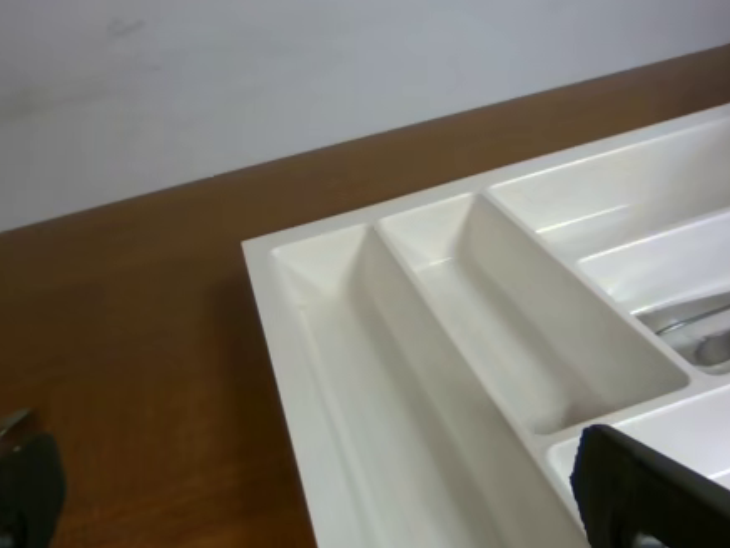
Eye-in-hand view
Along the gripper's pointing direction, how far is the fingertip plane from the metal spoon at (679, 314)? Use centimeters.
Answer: 20.2
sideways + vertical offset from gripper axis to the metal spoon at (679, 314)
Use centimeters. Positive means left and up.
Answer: [-21.1, -9.4]
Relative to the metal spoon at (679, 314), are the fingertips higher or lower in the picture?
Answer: lower
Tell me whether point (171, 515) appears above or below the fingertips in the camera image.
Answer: below
